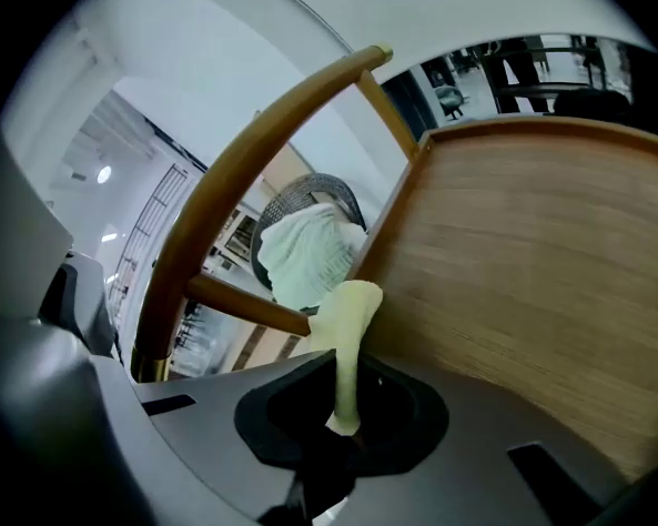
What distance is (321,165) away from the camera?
0.678 m

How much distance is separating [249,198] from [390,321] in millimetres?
1577

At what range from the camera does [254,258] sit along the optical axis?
29.00 inches

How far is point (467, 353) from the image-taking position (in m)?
0.065

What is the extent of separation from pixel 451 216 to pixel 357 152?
48.9cm

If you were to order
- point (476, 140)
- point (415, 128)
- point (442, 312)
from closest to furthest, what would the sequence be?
1. point (442, 312)
2. point (476, 140)
3. point (415, 128)

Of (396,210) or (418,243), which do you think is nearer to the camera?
(418,243)

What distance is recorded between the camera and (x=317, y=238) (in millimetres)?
506

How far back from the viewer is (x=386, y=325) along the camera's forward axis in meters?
0.107

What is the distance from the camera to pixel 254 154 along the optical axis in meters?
0.089

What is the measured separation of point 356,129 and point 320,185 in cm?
28.6

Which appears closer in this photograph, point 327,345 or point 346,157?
point 327,345

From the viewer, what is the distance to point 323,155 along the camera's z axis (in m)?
0.604

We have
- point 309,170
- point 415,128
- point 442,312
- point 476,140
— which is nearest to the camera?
point 442,312

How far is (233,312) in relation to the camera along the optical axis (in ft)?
0.342

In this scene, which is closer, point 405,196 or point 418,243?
point 418,243

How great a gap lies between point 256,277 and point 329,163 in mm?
560

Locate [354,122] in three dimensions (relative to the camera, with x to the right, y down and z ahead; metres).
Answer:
(0.066, -0.413, 0.409)

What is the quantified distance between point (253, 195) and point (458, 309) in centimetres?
159.6

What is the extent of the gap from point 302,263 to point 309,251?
0.149 feet

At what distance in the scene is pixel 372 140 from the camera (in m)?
0.454

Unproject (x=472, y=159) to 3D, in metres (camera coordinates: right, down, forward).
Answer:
(0.133, -0.101, 0.112)

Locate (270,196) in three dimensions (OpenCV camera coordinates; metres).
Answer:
(-0.508, -0.564, 1.369)
